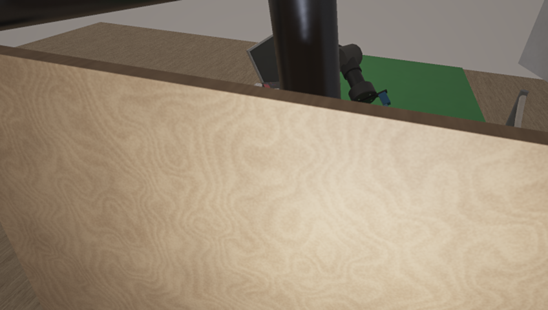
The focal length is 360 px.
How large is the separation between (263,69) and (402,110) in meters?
1.254

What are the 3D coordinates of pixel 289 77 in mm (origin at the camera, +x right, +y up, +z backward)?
(18, 94, -433)

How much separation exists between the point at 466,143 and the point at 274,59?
139.7 cm

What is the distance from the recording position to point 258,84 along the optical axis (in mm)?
1245

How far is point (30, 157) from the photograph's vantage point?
0.361 meters

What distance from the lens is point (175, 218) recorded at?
34.3 cm

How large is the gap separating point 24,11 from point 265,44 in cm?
118.5

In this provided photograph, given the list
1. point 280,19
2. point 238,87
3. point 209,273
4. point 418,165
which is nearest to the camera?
point 418,165

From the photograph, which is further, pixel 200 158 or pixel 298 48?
pixel 298 48

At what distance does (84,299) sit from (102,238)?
148 mm

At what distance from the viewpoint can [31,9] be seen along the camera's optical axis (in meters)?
0.386

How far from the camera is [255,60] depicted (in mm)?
1407

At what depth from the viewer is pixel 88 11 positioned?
0.400 m

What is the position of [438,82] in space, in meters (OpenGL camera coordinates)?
(0.779, 0.341, -1.705)

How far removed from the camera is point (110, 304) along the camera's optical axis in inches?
18.46

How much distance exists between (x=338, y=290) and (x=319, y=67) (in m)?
0.242

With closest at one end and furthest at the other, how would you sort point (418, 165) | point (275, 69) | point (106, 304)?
point (418, 165)
point (106, 304)
point (275, 69)

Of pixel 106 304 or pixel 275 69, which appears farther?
pixel 275 69

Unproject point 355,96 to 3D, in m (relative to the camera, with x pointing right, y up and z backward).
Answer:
(0.236, 0.170, -1.046)

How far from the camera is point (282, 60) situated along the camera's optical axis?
16.86 inches

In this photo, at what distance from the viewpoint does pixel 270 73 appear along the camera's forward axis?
4.890ft

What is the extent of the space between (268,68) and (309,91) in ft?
3.585

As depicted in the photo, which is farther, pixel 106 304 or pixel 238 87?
pixel 106 304
